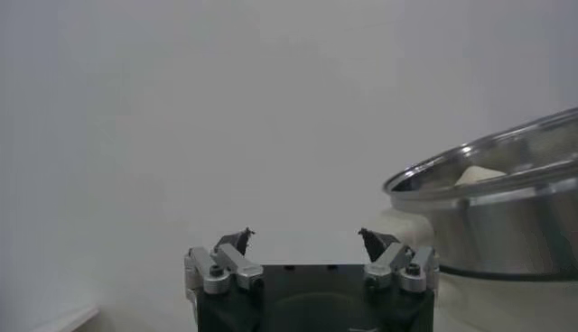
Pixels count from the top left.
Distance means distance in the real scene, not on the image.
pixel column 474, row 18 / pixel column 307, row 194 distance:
20 in
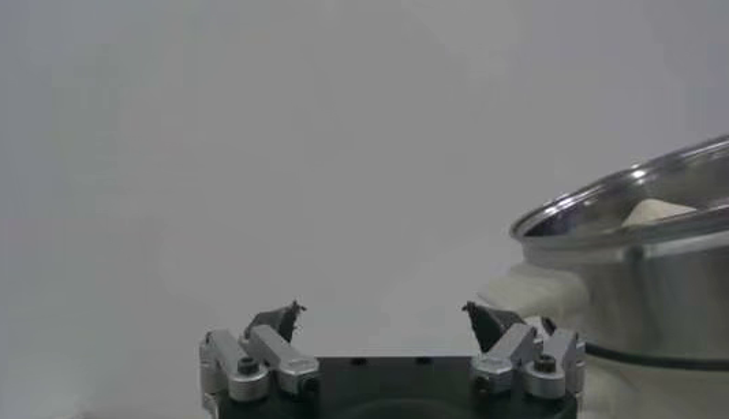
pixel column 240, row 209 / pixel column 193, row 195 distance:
3 in
